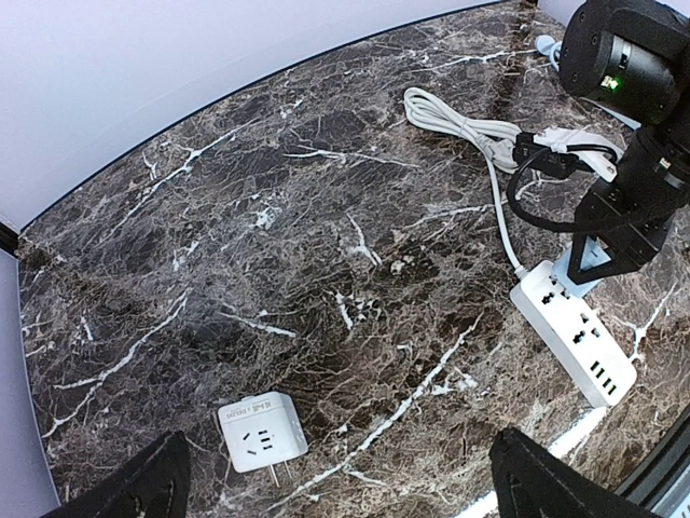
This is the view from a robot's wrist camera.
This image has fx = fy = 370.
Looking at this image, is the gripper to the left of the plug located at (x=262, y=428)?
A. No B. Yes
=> A
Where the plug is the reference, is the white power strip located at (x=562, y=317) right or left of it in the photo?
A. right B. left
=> A
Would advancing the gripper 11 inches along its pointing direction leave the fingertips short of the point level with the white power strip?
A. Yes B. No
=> B
